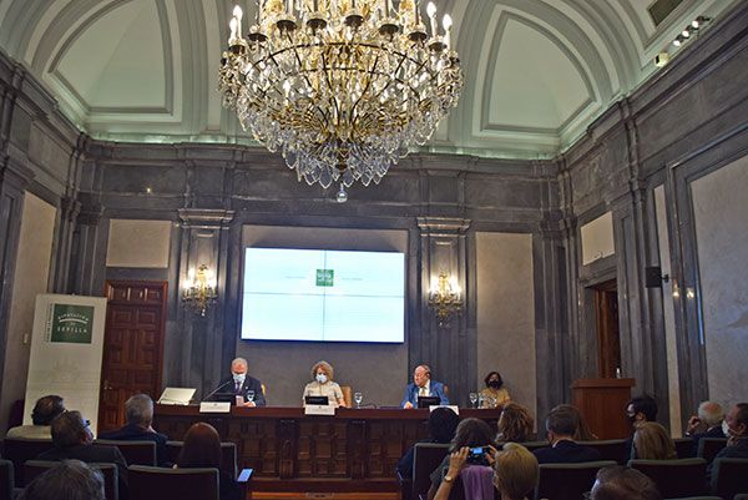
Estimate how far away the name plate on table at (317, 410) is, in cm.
600.4
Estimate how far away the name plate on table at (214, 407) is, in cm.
591.0
